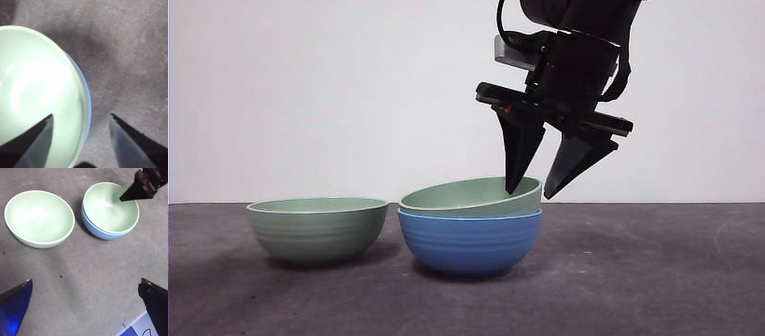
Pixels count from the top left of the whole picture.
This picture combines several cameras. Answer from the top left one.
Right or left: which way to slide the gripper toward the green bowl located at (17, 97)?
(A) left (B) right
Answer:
(A)
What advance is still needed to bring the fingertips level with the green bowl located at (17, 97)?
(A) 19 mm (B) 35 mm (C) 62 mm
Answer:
(C)
